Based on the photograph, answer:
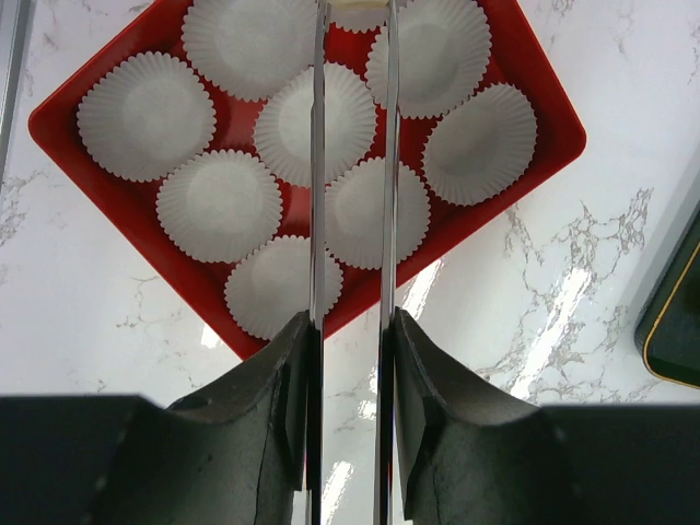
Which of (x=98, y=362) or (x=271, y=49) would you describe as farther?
(x=98, y=362)

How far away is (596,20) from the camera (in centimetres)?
28.5

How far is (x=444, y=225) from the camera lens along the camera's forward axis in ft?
0.948

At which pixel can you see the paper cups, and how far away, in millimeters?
(219, 205), 272 millimeters

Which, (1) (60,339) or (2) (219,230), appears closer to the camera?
(2) (219,230)

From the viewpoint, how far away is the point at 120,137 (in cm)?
25.4

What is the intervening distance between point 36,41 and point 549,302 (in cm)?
40.0

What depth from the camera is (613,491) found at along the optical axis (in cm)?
3.0

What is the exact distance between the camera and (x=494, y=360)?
1.162 ft

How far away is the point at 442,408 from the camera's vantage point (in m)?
0.065

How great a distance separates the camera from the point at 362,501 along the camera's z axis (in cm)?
38.7

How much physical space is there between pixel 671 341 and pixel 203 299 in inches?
14.77

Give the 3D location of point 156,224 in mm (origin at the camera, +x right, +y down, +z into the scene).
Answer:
(-129, -25, 276)

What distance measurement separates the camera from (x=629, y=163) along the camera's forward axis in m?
0.315

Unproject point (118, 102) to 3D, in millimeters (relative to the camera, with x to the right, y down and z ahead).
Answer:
(-138, -94, 247)

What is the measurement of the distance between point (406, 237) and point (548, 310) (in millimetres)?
146

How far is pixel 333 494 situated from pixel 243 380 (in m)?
0.349

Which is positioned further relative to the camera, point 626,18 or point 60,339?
point 60,339
